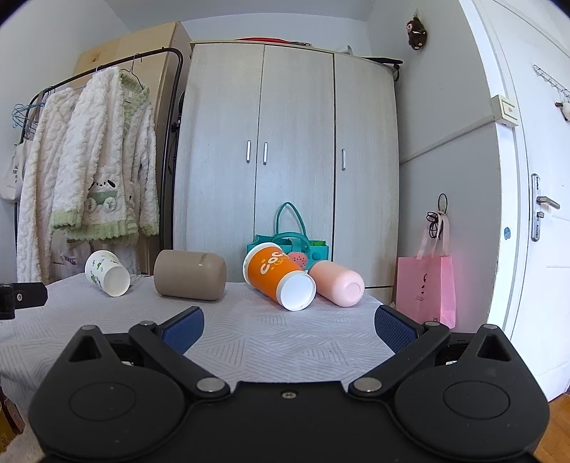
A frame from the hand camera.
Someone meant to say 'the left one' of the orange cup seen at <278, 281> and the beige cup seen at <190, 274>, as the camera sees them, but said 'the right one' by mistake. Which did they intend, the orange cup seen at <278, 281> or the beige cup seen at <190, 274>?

The beige cup.

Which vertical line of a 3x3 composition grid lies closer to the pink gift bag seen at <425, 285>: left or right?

Right.

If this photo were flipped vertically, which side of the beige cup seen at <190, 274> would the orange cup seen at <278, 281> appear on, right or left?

Right.

